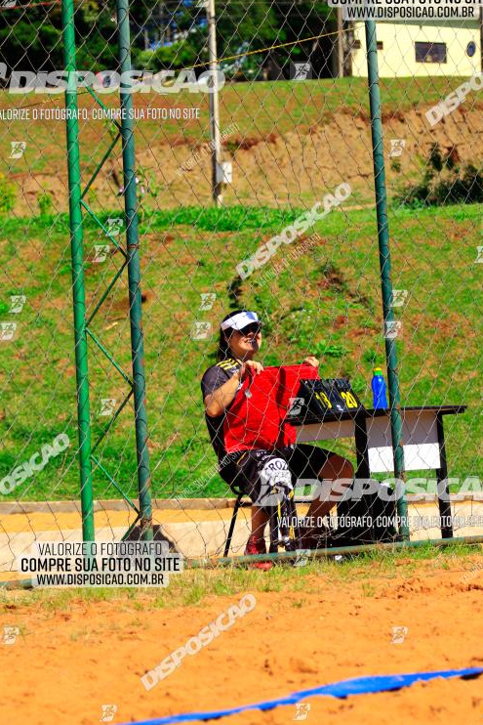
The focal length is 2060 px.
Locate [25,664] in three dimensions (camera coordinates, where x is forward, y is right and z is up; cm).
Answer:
(839, -88, -123)

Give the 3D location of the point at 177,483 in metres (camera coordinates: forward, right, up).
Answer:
(22.74, -0.71, -1.33)

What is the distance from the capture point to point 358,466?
12872 millimetres

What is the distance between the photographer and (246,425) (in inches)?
481

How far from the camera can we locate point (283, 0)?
3637cm

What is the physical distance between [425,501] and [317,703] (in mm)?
11622

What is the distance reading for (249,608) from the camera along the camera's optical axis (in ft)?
32.3

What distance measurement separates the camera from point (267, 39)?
54.7 meters

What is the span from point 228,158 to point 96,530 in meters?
39.9

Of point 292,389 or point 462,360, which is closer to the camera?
point 292,389

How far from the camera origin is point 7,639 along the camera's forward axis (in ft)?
30.2

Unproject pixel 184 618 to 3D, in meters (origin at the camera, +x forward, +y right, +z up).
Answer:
(9.62, -0.26, -1.19)

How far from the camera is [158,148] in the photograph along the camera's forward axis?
2279 inches

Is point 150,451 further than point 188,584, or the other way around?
point 150,451

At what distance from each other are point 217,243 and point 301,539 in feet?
70.3

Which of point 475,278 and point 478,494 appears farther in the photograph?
point 475,278

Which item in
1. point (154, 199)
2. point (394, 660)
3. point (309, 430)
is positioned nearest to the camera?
point (394, 660)

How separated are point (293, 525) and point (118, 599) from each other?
2.03m

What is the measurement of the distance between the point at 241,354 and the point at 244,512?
6.10 metres

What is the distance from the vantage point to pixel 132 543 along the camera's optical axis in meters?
11.2

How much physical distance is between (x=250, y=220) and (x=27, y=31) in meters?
8.21

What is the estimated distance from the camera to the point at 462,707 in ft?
23.0

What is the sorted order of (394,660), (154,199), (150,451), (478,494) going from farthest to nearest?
(154,199)
(150,451)
(478,494)
(394,660)
